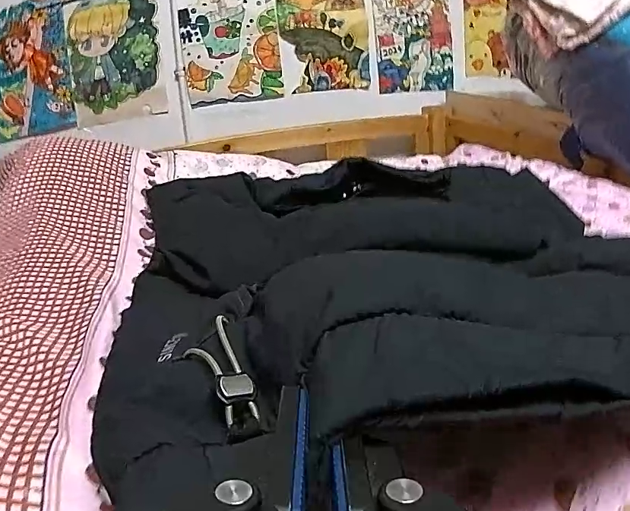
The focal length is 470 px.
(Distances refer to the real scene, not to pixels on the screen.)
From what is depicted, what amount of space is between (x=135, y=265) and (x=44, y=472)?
0.308 meters

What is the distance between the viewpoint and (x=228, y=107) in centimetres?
121.6

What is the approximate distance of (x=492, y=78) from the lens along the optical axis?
4.561 ft

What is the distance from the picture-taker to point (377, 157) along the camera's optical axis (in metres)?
1.345

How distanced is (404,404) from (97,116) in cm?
124.0

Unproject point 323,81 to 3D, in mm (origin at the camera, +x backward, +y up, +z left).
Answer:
(-1258, 491, -23)

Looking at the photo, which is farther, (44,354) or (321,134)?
(321,134)

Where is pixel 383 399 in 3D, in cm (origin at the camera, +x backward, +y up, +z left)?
(-11.7, -3.7, -1.8)

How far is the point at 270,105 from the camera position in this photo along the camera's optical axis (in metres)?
1.246

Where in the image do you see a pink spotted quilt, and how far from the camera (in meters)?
(588, 481), 0.201 meters

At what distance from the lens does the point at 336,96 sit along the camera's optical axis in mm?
1287

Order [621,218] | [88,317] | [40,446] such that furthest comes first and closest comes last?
[621,218]
[88,317]
[40,446]

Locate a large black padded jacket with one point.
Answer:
(436, 284)

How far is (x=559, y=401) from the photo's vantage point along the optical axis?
0.394 feet

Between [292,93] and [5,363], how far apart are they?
1.105m

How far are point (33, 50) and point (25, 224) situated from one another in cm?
80.6

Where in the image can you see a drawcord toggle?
(235,386)

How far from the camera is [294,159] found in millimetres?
1279

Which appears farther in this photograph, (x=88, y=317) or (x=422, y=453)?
(x=88, y=317)

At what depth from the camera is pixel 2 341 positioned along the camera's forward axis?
322mm
